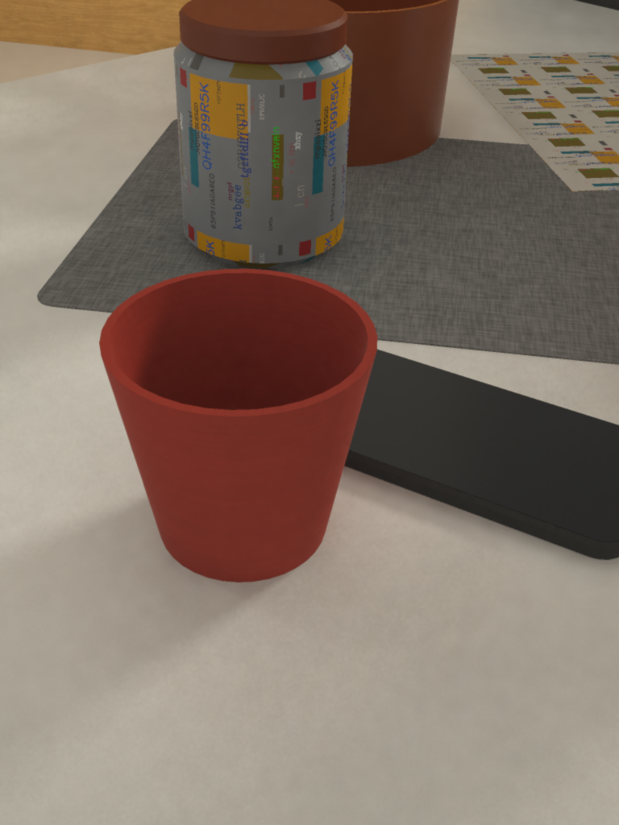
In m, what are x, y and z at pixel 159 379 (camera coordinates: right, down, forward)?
(-0.052, -0.012, 0.320)

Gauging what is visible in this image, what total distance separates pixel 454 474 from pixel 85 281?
0.747 feet

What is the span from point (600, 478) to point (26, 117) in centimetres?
50.2

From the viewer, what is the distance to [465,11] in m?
0.95

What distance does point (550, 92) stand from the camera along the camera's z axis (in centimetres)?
74.0

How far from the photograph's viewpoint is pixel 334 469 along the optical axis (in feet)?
0.97

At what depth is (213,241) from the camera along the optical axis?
0.48 meters

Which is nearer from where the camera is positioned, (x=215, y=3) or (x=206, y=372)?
(x=206, y=372)

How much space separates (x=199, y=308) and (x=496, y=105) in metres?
0.47

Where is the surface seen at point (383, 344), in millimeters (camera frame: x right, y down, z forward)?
(34, -32, 433)

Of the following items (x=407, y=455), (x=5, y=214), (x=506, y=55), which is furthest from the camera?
(x=506, y=55)

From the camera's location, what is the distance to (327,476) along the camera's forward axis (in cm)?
29.2

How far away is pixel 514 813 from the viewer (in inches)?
9.75

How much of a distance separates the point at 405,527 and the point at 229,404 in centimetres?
7.8

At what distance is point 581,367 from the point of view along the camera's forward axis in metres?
0.42

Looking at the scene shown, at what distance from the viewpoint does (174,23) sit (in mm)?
3452

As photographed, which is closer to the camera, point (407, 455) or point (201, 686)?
point (201, 686)
